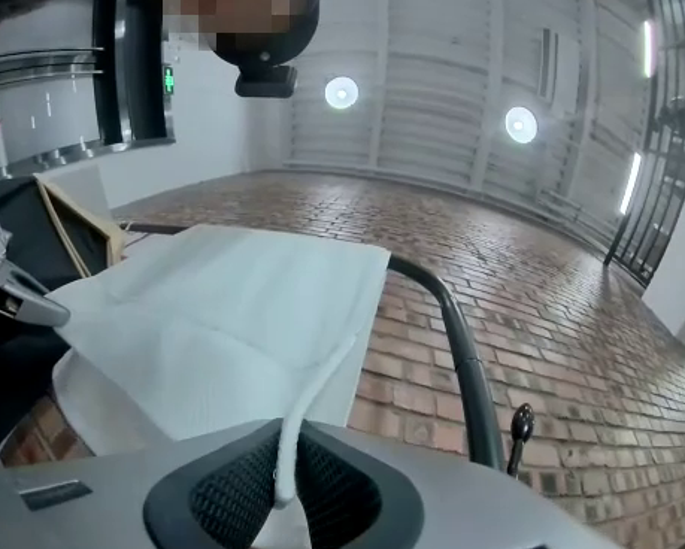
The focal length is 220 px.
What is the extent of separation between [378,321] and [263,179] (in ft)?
8.868

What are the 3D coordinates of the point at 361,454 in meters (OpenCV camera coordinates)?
(0.010, 0.067, 0.071)

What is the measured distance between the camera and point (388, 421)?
13.51 inches

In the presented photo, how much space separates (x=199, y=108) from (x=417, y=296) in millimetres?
3430

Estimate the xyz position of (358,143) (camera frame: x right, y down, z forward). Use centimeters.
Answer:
(38.1, -249.6, 413.9)

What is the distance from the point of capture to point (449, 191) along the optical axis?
3.930 metres

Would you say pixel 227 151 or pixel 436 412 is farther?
pixel 227 151

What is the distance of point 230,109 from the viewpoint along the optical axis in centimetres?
282.2

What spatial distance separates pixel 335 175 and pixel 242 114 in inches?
72.63

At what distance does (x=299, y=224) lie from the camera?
114.9cm

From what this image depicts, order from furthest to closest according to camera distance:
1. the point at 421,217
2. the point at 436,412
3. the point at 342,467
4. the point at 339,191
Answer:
the point at 339,191
the point at 421,217
the point at 436,412
the point at 342,467

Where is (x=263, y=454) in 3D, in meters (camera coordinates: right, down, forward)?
(-0.031, 0.076, 0.073)

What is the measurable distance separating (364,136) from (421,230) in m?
3.592

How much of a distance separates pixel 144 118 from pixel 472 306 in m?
3.185

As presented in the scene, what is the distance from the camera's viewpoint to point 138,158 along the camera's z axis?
5.434ft

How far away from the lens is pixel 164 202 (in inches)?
60.53

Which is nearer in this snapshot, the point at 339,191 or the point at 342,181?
the point at 339,191

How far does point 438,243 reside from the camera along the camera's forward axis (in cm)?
117.5

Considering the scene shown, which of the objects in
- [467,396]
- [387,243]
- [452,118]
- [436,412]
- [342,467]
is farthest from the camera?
[452,118]

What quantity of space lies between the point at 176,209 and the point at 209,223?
536 millimetres

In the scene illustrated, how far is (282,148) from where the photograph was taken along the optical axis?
4087 millimetres

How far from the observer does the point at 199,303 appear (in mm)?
220
